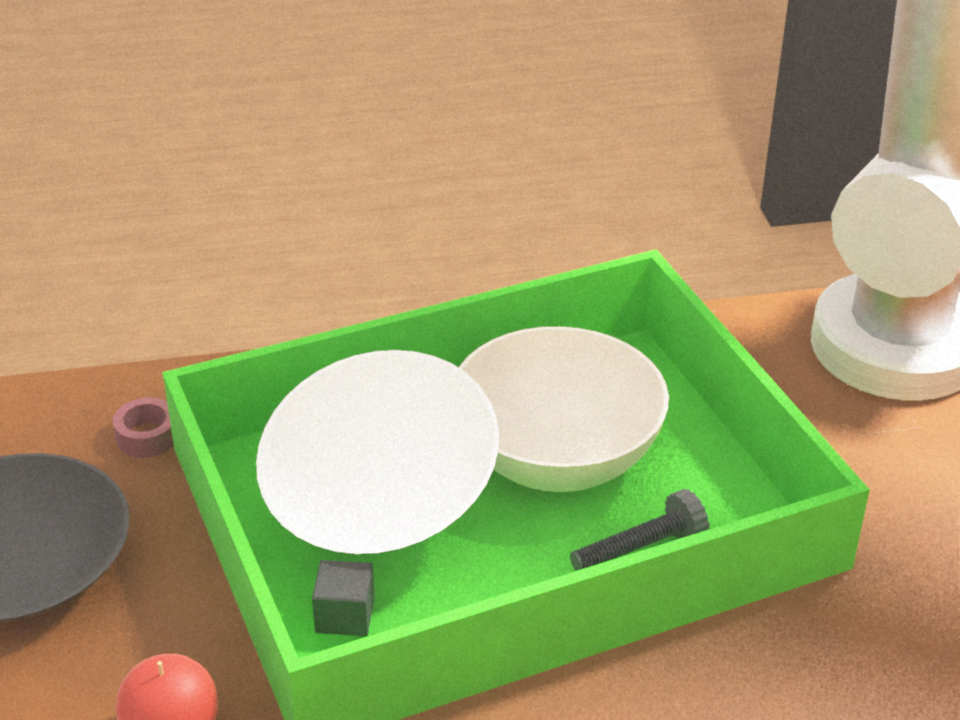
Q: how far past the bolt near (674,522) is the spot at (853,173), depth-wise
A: roughly 182.2 cm
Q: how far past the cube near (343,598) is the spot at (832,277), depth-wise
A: roughly 181.4 cm
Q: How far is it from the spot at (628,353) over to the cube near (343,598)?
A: roughly 30.3 cm
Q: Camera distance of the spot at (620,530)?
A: roughly 111.5 cm
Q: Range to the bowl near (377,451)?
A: roughly 111.6 cm
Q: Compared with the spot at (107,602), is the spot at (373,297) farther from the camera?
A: yep
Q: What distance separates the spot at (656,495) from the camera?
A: roughly 114.3 cm
